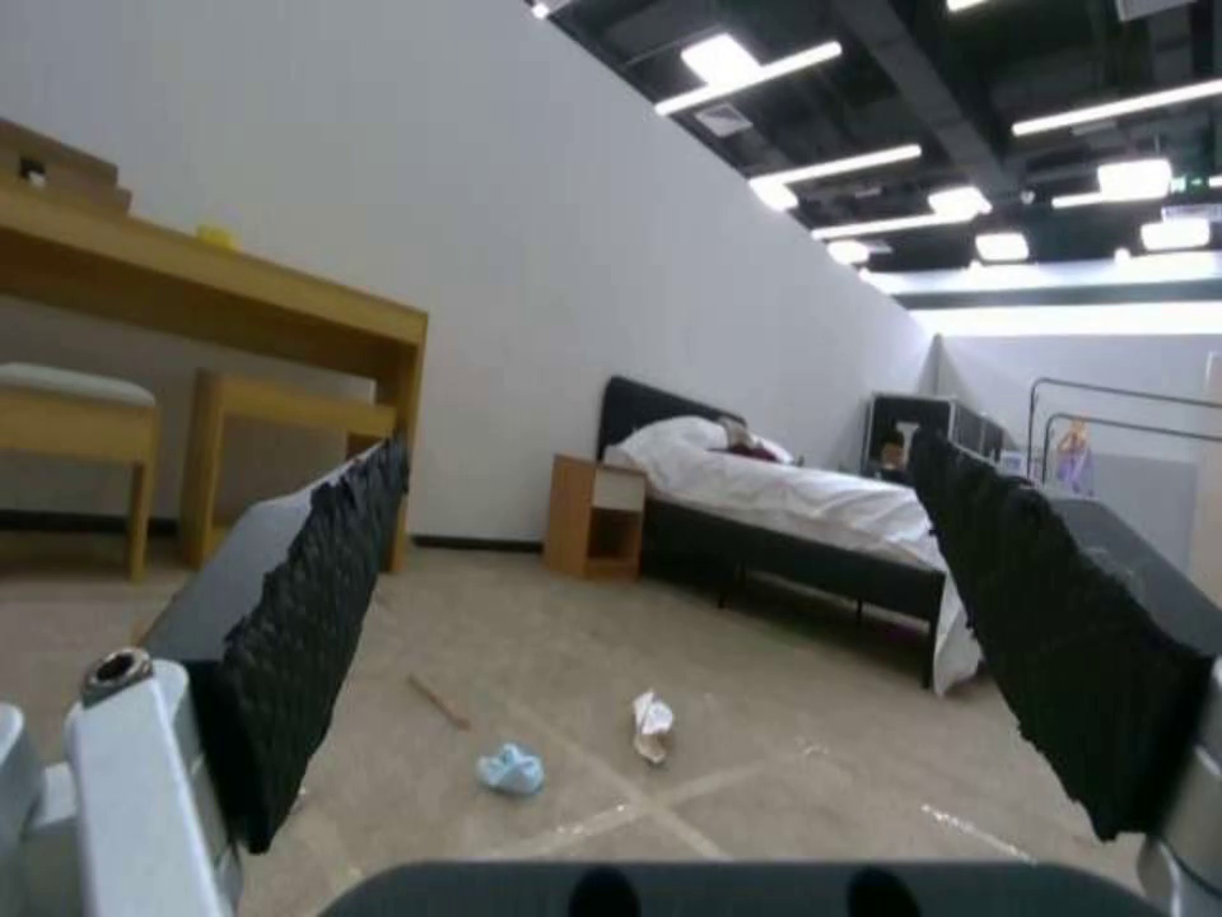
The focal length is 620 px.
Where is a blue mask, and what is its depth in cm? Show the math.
Location: (512, 768)
Edges: (476, 769), (544, 769)
Span in the image = 544 − 476 = 68 px
Actual span ≈ 11.9 cm
Depth = focal length × actual span ÷ span in the image = 620 × 11.9 ÷ 68 = 108.5 cm
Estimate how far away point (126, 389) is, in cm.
169.3
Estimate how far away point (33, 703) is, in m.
1.06
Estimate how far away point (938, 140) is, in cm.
628.7
